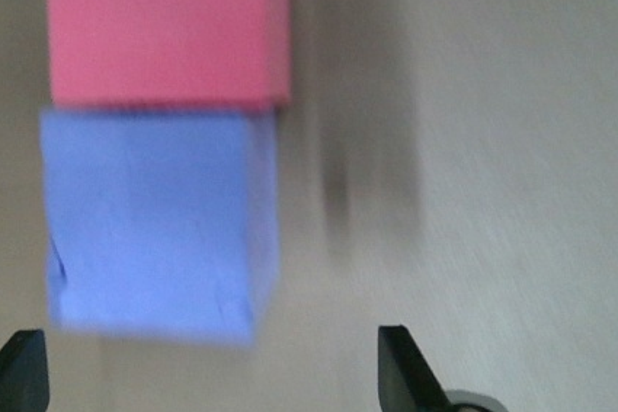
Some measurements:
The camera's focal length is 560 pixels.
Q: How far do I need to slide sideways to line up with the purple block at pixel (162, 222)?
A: 0.5 inches to the left
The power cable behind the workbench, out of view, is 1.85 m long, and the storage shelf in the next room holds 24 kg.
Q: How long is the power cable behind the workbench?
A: The power cable is 1.85 m long.
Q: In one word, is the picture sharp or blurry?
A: Blurry
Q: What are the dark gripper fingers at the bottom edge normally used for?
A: They are used for grasping and holding objects.
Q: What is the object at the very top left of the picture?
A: It is a pinkish-red block.
